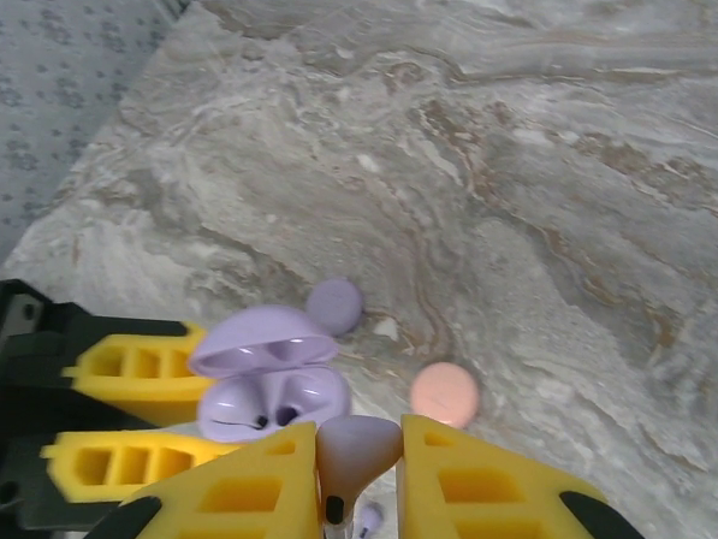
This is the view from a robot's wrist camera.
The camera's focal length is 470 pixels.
Input: At what distance from the camera does pixel (65, 0) appear? Tell me briefly.
Output: Close to 64 centimeters.
Input: How far away from the viewer does pixel (656, 30) sit? Tell me briefly.
Output: 43 centimeters, roughly.
Input: What's the distance from my viewpoint to pixel (488, 235)? Tell me briefly.
Output: The camera is 40 centimeters from pixel (488, 235).
Input: Pixel (678, 7) from pixel (488, 235), distance? Tell me briefly.
Output: Approximately 29 centimeters.
Input: Can you tell if pixel (678, 7) is more than 30 centimeters away from the camera?
Output: yes
Input: Can you estimate how far pixel (239, 132) is from pixel (65, 0)? Tell me briefly.
Output: Approximately 35 centimeters.
Input: I'm trying to figure out if pixel (710, 166) or pixel (239, 132) is closer to the camera. Which? Tell me briefly.
Output: I'd say pixel (710, 166).
Input: What distance separates pixel (710, 166) from pixel (89, 400)? Tell me briefly.
Output: It's about 44 centimeters.
